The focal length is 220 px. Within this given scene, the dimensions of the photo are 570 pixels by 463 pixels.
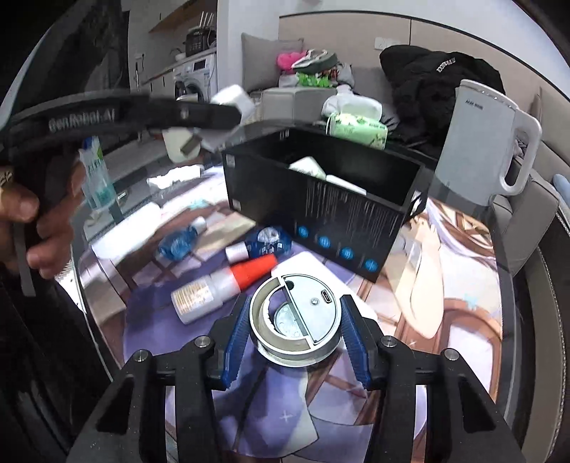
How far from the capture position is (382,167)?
0.715 ft

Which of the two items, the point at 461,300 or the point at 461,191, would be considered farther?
the point at 461,191

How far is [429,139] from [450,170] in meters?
0.569

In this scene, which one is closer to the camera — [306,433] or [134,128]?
[134,128]

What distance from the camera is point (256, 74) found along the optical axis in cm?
115.2

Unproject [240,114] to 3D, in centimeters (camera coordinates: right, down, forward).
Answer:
(-3.5, -8.4, 11.8)

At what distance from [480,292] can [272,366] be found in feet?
0.696

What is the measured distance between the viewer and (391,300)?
0.162 meters

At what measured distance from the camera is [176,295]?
13.8cm

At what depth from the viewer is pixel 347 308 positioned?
0.104 metres

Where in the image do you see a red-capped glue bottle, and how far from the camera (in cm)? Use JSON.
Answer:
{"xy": [223, 287], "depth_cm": 14.8}

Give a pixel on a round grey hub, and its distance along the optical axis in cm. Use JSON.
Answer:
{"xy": [296, 315], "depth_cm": 11.1}

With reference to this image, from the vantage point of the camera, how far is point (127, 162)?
1.702 meters

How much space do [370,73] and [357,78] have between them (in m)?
0.099

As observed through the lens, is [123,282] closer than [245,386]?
No

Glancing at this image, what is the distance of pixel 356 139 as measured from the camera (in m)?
0.423

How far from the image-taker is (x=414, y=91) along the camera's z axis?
0.679m

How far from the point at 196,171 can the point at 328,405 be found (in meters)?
0.349

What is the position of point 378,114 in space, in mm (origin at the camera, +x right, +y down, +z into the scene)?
(195, -309, 418)
